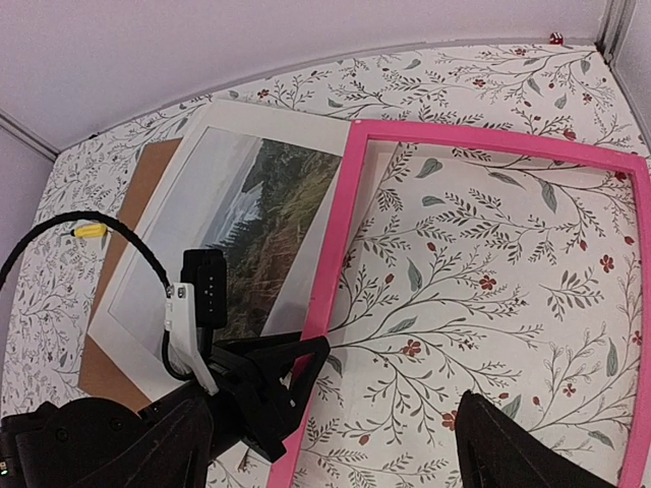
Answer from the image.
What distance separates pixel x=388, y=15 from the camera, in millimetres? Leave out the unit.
396
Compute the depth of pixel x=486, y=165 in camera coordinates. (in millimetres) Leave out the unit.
330
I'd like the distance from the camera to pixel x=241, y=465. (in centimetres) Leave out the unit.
29.4
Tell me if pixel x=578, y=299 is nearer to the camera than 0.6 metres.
Yes.
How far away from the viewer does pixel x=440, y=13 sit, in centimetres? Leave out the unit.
38.1
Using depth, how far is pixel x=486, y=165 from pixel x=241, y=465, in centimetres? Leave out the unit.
39.8
